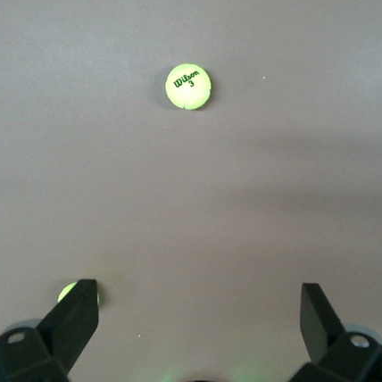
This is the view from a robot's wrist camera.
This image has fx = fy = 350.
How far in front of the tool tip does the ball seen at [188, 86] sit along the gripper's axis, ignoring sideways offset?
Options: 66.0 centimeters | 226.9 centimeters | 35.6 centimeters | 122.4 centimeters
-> 35.6 centimeters
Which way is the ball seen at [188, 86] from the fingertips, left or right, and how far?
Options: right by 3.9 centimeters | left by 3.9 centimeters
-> left by 3.9 centimeters
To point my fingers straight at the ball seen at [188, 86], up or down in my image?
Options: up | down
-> up
